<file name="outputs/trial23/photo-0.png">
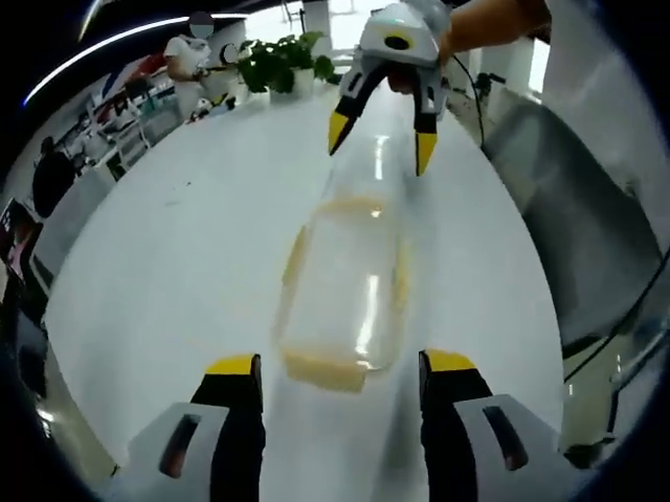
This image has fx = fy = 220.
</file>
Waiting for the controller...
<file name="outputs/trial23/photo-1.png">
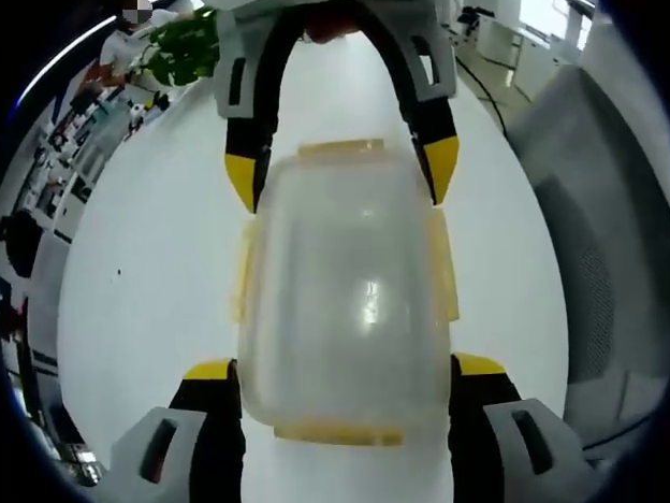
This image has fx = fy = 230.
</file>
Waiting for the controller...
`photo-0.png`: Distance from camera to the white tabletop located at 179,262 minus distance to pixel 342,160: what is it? -10.8 centimeters
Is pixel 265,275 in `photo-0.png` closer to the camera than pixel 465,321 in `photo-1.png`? no
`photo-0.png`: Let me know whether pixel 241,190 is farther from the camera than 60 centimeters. no
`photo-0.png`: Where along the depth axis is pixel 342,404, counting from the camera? 14.2 centimeters
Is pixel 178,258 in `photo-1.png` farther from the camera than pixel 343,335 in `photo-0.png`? yes
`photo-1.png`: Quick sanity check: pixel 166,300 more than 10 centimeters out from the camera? yes
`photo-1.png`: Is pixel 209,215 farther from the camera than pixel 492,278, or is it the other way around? pixel 209,215
